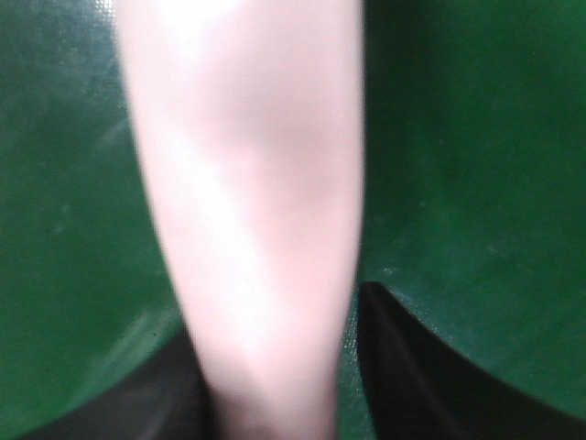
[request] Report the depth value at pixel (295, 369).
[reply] It's about 8.7 cm away.
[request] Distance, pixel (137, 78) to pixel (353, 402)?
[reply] I'd say 13.2 cm.
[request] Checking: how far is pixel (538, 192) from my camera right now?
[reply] Roughly 13.3 cm.
